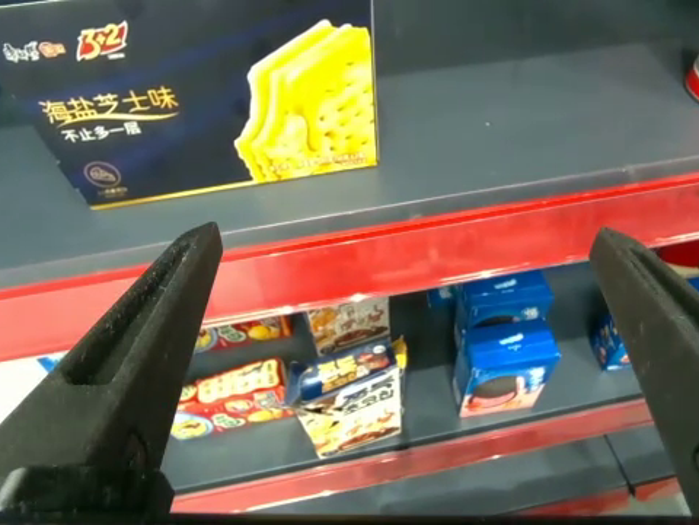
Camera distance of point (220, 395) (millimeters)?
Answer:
About 542 mm
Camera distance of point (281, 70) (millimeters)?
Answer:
About 223 mm
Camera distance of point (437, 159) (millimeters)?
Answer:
About 273 mm
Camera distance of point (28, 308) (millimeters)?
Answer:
About 244 mm
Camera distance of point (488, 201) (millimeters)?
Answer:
About 256 mm
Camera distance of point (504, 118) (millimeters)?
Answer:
About 291 mm
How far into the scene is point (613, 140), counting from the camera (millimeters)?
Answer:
About 271 mm
